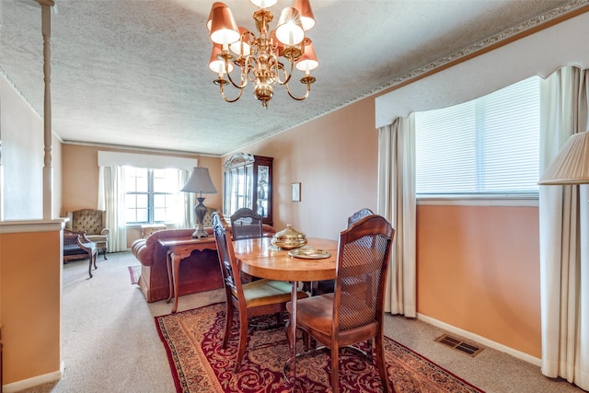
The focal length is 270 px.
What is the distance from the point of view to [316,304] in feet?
5.78

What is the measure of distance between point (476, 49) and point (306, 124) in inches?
93.6

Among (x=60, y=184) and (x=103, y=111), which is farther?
(x=60, y=184)

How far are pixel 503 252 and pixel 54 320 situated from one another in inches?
125

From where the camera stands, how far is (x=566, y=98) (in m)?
1.71

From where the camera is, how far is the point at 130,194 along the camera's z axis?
6.54m

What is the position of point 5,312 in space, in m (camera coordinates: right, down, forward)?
(-1.72, 0.69, 1.62)

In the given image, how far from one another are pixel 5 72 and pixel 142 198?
4337 millimetres

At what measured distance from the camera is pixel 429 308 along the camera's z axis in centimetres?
256

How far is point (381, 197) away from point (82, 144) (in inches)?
248

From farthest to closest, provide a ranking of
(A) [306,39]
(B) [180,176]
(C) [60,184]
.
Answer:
(B) [180,176], (C) [60,184], (A) [306,39]

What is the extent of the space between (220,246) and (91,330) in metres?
1.52

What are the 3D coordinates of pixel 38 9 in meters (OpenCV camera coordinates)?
(-1.68, -1.22, 1.77)

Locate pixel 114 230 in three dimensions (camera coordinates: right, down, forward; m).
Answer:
(-3.98, 0.75, 6.00)

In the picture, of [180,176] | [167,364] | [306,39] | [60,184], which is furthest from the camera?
[180,176]

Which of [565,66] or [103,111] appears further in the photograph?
[103,111]

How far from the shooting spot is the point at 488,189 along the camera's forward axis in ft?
7.25

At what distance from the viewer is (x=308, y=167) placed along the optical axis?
408cm

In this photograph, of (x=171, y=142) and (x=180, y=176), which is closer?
(x=171, y=142)

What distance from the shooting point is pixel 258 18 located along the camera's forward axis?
1555 millimetres

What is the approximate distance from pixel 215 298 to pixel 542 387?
2.88 metres

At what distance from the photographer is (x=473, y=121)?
2322 millimetres

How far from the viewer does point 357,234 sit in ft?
4.48
